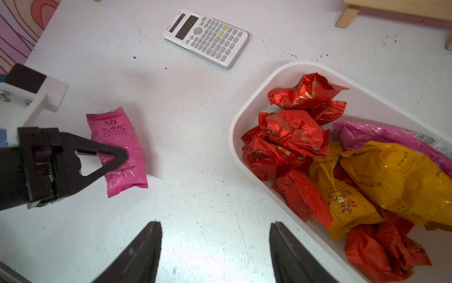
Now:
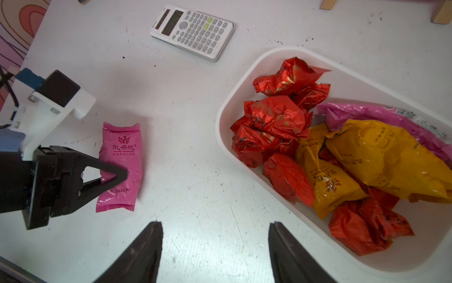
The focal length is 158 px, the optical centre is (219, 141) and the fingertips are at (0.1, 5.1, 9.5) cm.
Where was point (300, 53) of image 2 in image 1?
[319, 69]
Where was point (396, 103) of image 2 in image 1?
[415, 127]
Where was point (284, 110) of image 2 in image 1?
[302, 125]
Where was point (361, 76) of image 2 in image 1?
[379, 97]
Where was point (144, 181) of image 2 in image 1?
[148, 184]
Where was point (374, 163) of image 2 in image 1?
[394, 187]
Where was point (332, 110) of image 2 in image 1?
[349, 128]
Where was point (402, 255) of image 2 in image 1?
out of view
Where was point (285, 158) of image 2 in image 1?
[301, 175]
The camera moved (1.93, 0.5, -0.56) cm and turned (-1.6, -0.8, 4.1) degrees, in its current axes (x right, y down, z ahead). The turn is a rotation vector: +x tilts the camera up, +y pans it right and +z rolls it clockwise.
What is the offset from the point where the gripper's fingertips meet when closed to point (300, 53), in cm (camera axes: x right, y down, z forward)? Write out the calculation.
Match in image 1: (319, 69)
Lens distortion: small
With the camera's turn undone = (319, 69) rotated by (1.6, 0.8, -4.1) degrees = (318, 56)
Disparity in x = 318 − 300 = 18 px
Pixels from centre = 318 − 219 = 99 px
Depth = (focal length × move right − pixels from centre × move ahead) / disparity = (158 × 1.93 − 99 × (-0.56)) / 18 = (304.94 − (-55.44)) / 18 = 360.38 / 18 = 20.0 cm
Right of the camera ≈ 10.2 cm
Down from the camera ≈ -10.3 cm
From the fingertips = (right, down, depth) − fingertips = (10.2, -10.3, 20.0) − (0.1, 5.1, 9.5) = (10.1, -15.4, 10.5) cm
Is that point where the fingertips would close? no
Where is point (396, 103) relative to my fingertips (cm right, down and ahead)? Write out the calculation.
Match in image 1: (415, 127)
Lens distortion: small
With the camera's turn undone = (415, 127) rotated by (1.6, 0.8, -4.1) degrees = (420, 108)
Disparity in x = 420 − 396 = 24 px
Pixels from centre = 420 − 219 = 201 px
Depth = (focal length × move right − pixels from centre × move ahead) / disparity = (158 × 1.93 − 201 × (-0.56)) / 24 = (304.94 − (-112.56)) / 24 = 417.5 / 24 = 17.4 cm
Right of the camera ≈ 19.5 cm
Down from the camera ≈ -3.9 cm
From the fingertips = (right, down, depth) − fingertips = (19.5, -3.9, 17.4) − (0.1, 5.1, 9.5) = (19.4, -9.0, 7.9) cm
Is that point where the fingertips would close? no
